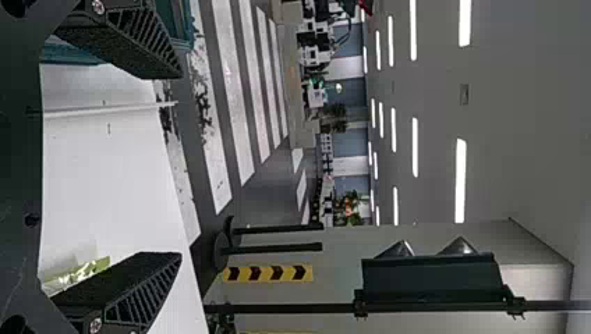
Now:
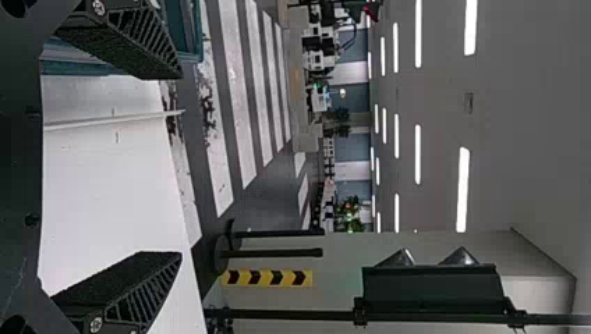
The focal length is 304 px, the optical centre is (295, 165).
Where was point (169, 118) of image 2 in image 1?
[164, 115]
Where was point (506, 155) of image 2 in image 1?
[503, 145]
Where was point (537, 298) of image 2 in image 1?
[535, 285]
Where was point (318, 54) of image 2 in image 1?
[313, 50]
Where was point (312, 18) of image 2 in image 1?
[307, 13]
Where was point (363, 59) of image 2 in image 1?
[358, 53]
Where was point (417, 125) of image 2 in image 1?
[414, 118]
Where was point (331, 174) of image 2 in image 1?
[329, 170]
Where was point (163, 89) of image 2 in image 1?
[158, 86]
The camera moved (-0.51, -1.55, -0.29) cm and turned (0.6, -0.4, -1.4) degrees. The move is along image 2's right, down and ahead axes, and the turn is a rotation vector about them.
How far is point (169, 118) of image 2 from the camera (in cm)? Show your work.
Same point in image 1: (164, 115)
Lens distortion: small
Without the rotation = (164, 115) rotated by (-0.6, 0.4, 1.4) degrees = (168, 115)
Shift in y = 115 − 118 = -3 px, too small to triangulate
Depth ≈ 194.1 cm
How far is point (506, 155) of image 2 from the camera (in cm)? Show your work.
Same point in image 1: (503, 145)
Lens distortion: small
Without the rotation = (503, 145) rotated by (-0.6, 0.4, 1.4) degrees = (506, 153)
Shift in y = 153 − 155 = -2 px, too small to triangulate
Depth ≈ 295.8 cm
